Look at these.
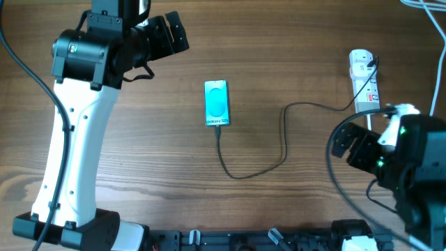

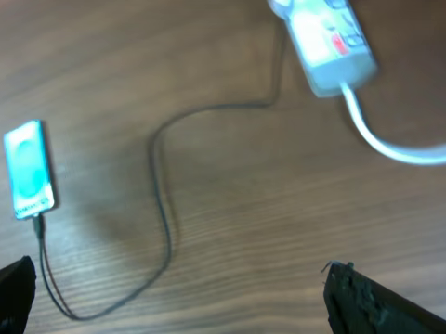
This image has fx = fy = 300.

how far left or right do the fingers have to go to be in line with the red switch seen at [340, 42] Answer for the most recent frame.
It comes to 17.8 cm right.

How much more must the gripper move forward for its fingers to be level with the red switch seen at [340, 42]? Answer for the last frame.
The red switch seen at [340, 42] is 29.5 cm ahead.

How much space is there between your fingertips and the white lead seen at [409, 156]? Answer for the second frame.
I estimate 33.0 cm.

